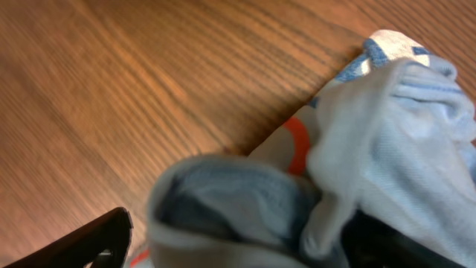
Q: how much to nudge the hand left or right for the cloth near <375, 103>
(in centimetres) Positive means right.
A: +5.1
Q: Determine, in the wrist camera frame, whether the TCP must shift up or down to point straight at the cloth near <375, 103>.
A: up
Q: How far forward is the cloth near <375, 103>, measured from the fingertips along where the gripper points? (in centimetres)
A: 1.2
